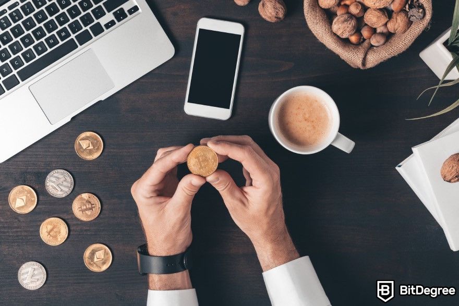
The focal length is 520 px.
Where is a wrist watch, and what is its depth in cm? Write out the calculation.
Position in the image: (162, 262)
Edge pixels: (137, 261), (191, 262)
Size in pixels = sqrt((191 - 137)**2 + (262 - 261)**2) = 54 px
True size ~ 7.4 cm
Depth = focal length * true size / size in pixels = 520 * 7.4 / 54 = 71.3 cm
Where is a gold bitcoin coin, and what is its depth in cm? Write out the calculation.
Position in the image: (202, 161)
Edge pixels: (187, 158), (218, 164)
Size in pixels = sqrt((218 - 187)**2 + (164 - 158)**2) = 32 px
True size ~ 3.9 cm
Depth = focal length * true size / size in pixels = 520 * 3.9 / 32 = 63.4 cm
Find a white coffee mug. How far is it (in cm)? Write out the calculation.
Position in the image: (329, 138)
Edge pixels: (272, 106), (354, 144)
Size in pixels = sqrt((354 - 272)**2 + (144 - 106)**2) = 90 px
True size ~ 12.0 cm
Depth = focal length * true size / size in pixels = 520 * 12.0 / 90 = 69.3 cm
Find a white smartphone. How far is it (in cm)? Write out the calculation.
Position in the image: (214, 68)
Edge pixels: (207, 117), (221, 20)
Size in pixels = sqrt((221 - 207)**2 + (117 - 20)**2) = 98 px
True size ~ 13.7 cm
Depth = focal length * true size / size in pixels = 520 * 13.7 / 98 = 72.7 cm
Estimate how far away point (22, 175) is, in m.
0.740
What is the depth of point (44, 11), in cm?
70.6
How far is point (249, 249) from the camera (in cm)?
74.2
